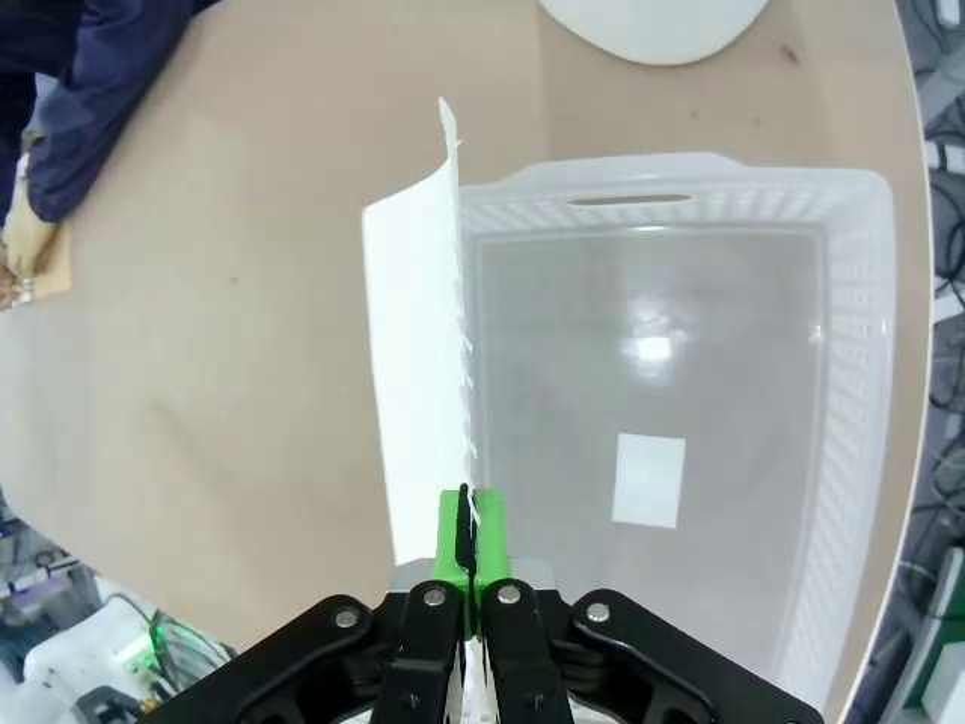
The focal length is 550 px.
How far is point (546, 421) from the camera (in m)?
0.30
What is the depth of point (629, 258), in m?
0.27
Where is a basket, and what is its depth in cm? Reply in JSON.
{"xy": [860, 379], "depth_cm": 19.0}
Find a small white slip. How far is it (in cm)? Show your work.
Pixel: (649, 480)
Edge pixels: (615, 478), (680, 484)
Size in the image = √((680 - 615)² + (484 - 478)²) = 65 px
Actual size ≈ 3.5 cm
Distance from the camera = focal length · actual size / size in the image = 550 · 3.5 / 65 = 29.6 cm
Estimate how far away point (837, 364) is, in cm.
22.3
